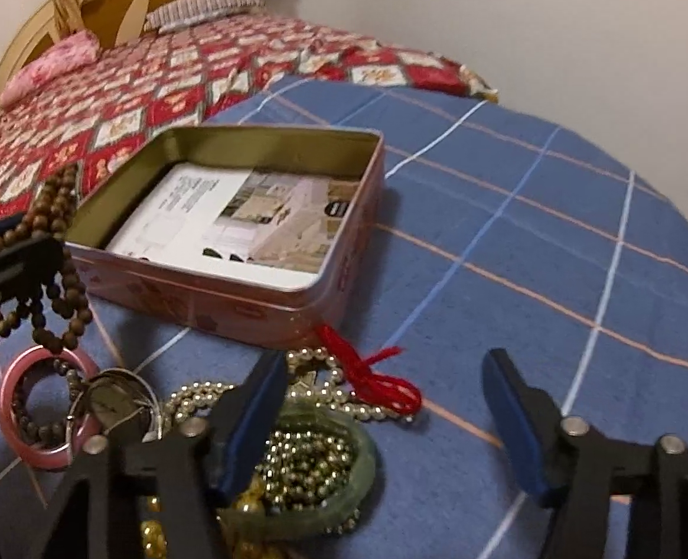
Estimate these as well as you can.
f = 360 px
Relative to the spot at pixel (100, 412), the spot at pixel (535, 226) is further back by 8.5 cm.
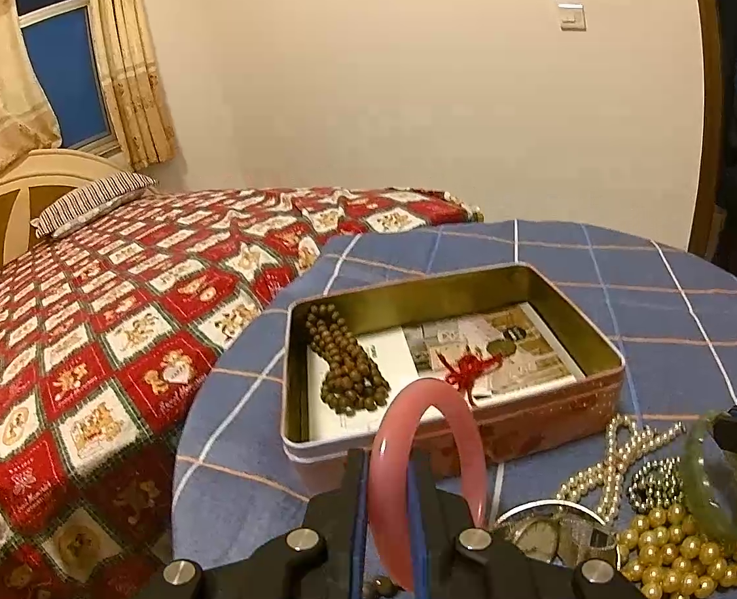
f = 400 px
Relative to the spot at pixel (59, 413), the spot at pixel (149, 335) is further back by 9.2 cm.
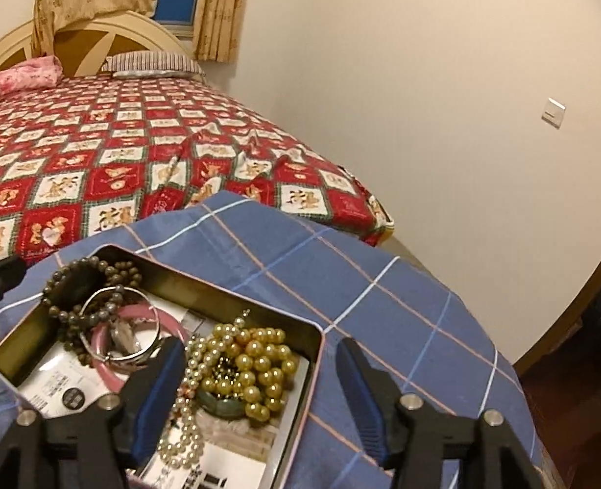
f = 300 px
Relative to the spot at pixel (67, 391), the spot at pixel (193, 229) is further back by 16.9 cm.
